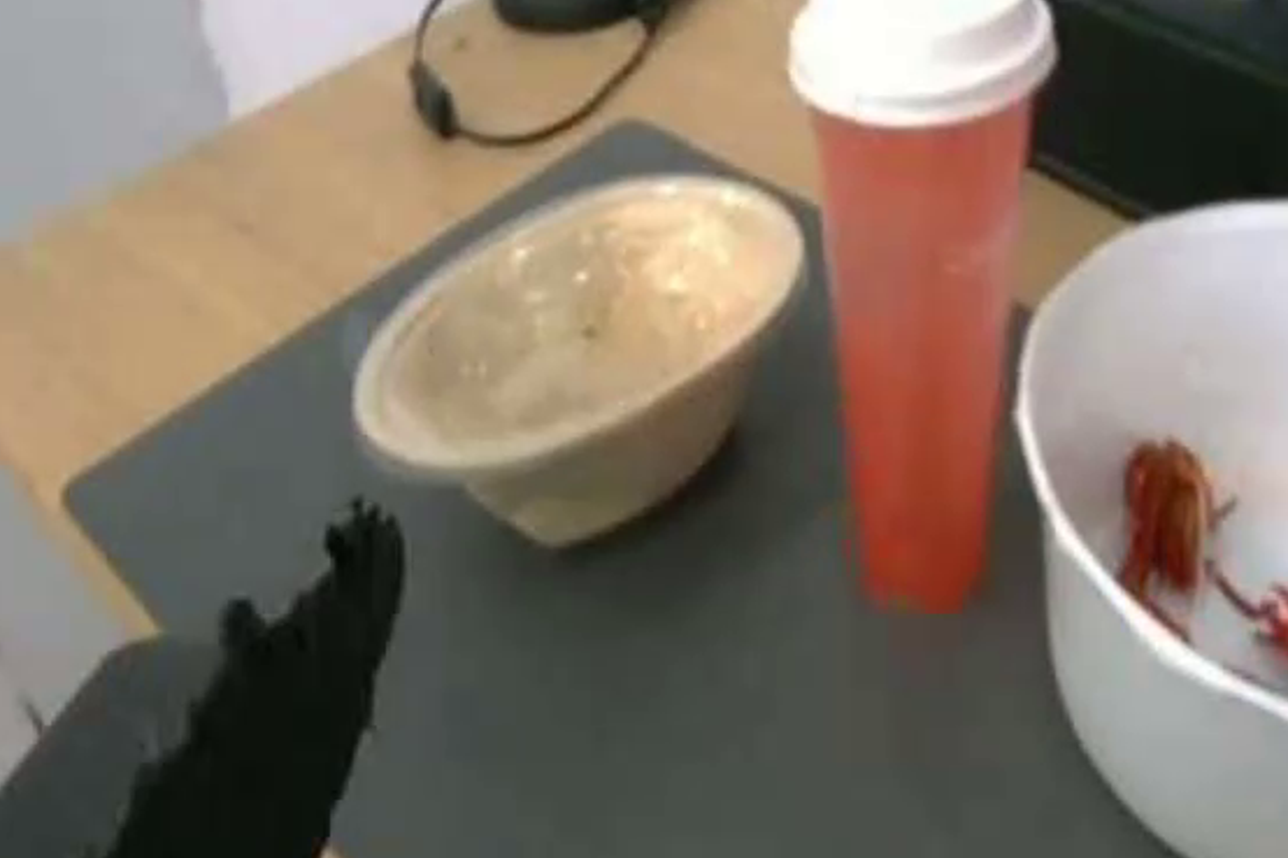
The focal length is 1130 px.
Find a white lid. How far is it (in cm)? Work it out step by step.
Location: (889, 49)
Endpoints: (790, 52), (1048, 18)
Size in the image = sqrt((1048 - 790)^2 + (52 - 18)^2) = 260 px
Actual size: about 8.7 cm
Distance = focal length * actual size / size in the image = 1130 * 8.7 / 260 = 37.8 cm
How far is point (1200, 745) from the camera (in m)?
0.352
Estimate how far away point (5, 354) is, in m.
0.667
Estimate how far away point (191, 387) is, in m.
0.633
